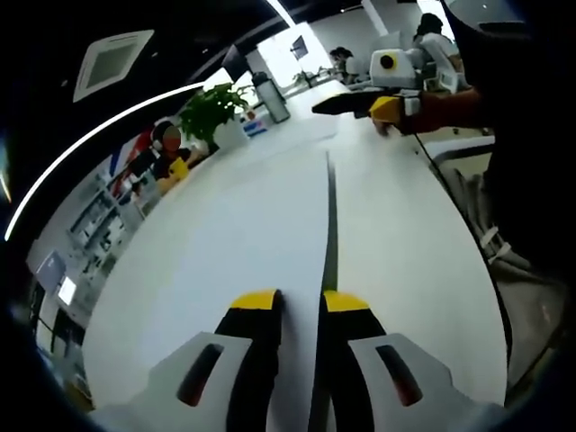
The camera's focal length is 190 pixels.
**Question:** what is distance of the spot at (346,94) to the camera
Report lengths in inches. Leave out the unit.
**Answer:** 8.3

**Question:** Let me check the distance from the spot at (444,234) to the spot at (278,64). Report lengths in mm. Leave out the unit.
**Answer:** 5935

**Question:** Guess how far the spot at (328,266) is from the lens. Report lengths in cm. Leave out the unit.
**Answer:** 14.3

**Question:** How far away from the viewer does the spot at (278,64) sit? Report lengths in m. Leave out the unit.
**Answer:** 4.240

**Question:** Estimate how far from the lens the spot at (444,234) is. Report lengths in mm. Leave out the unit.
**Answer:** 108

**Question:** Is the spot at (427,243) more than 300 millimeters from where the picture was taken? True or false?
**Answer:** false

